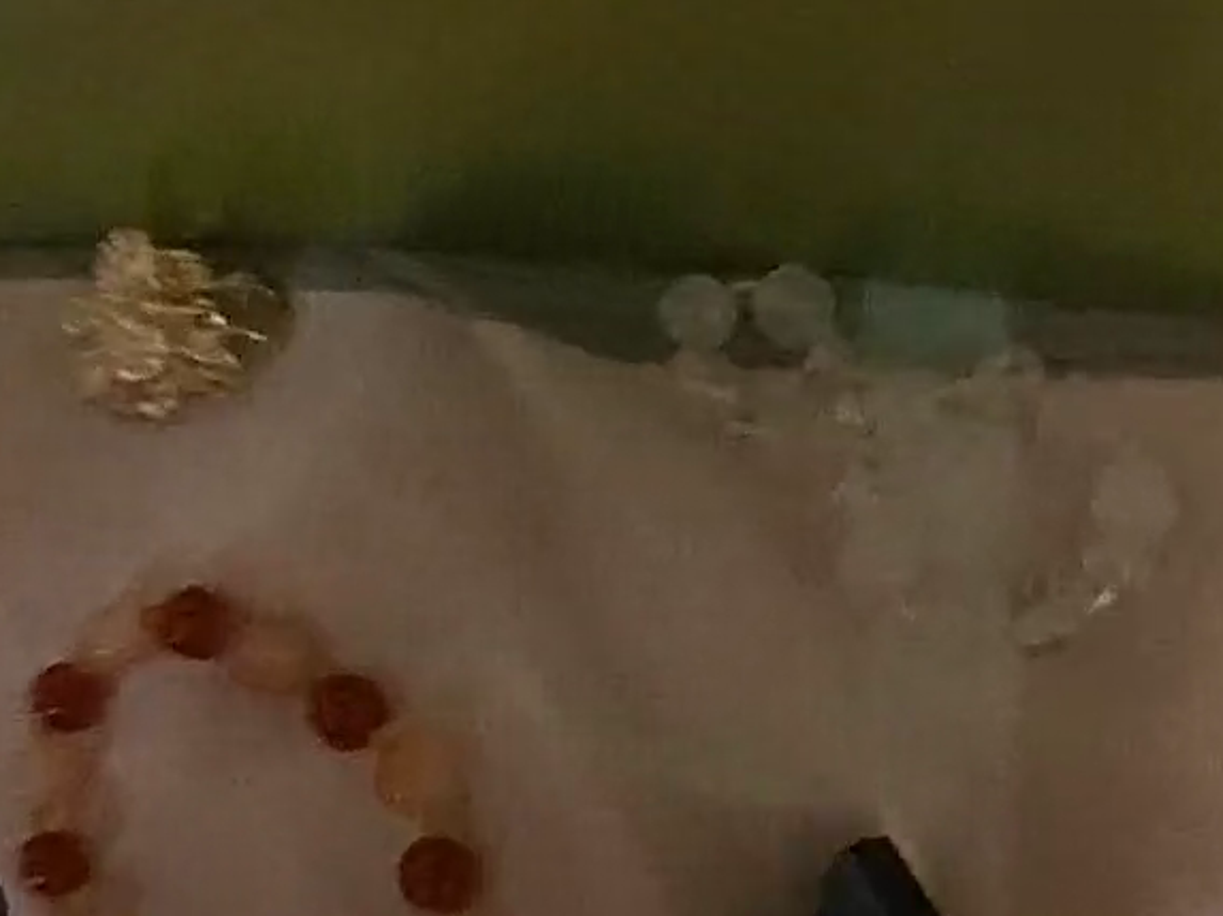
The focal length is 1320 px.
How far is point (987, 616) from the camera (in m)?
0.116
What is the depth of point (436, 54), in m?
0.097
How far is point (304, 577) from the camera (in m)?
0.140
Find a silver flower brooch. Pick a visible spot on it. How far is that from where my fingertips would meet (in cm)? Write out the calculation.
Where the fingertips would meet: at (430, 887), depth ≈ 12.9 cm
Silver flower brooch: at (173, 332), depth ≈ 14.1 cm
Forward = object depth - fingertip depth = 14.1 - 12.9 = 1.2 cm
Right of the fingertips ≈ -2.8 cm
Down from the fingertips ≈ -5.8 cm
Total distance = sqrt(forward^2 + right^2 + down^2) = sqrt(1.2^2 + (-2.8)^2 + (-5.8)^2) = 6.6 cm
